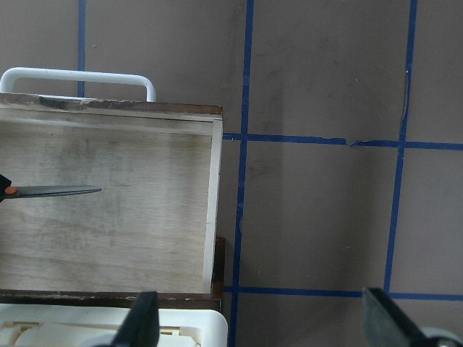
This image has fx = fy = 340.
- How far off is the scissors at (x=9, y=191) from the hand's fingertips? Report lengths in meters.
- 0.276 m
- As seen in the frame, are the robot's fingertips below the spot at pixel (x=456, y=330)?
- no
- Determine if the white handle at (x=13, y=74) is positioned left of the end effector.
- yes
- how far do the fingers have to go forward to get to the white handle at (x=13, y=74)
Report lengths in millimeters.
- 209 mm
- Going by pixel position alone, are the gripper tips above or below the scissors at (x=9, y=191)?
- below
